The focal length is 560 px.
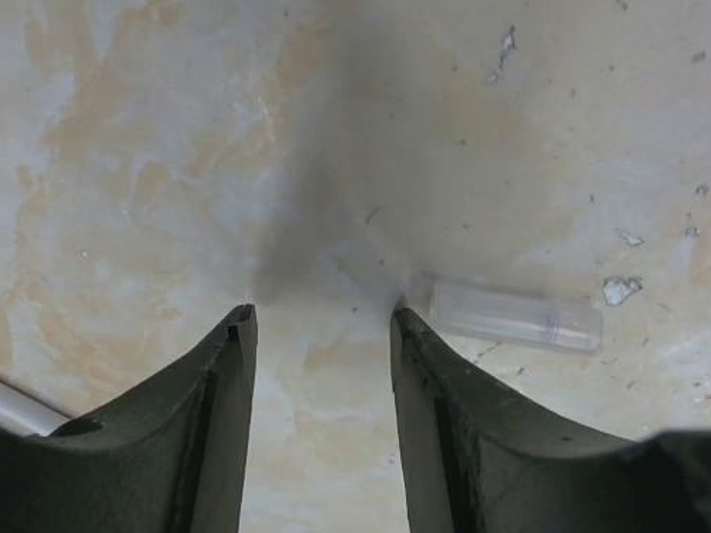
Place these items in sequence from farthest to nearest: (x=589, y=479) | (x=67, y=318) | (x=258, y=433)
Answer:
(x=258, y=433), (x=67, y=318), (x=589, y=479)

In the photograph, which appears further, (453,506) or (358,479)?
(358,479)

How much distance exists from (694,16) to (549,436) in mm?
78

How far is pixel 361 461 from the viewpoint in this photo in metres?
0.195

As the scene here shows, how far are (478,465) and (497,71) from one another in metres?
0.075

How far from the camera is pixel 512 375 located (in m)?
0.159

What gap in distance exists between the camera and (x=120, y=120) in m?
0.126

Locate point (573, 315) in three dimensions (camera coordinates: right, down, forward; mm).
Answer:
(54, 12, 143)

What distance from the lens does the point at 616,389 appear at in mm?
156

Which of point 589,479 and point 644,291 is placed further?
point 644,291

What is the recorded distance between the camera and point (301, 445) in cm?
19.6

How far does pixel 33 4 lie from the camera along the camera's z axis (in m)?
0.112

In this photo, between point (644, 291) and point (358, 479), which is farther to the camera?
point (358, 479)

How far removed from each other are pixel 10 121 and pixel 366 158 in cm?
8.9

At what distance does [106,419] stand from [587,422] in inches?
5.45

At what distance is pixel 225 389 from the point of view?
0.104 m

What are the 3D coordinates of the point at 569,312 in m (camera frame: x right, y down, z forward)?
(0.053, 0.011, 0.142)

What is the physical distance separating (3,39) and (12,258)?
0.069 metres

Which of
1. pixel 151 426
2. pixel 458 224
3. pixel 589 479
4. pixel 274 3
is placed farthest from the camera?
pixel 458 224

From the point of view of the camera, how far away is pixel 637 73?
105 millimetres

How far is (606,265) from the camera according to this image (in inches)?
5.21

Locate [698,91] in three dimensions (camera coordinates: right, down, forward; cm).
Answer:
(6.4, -3.3, 10.6)
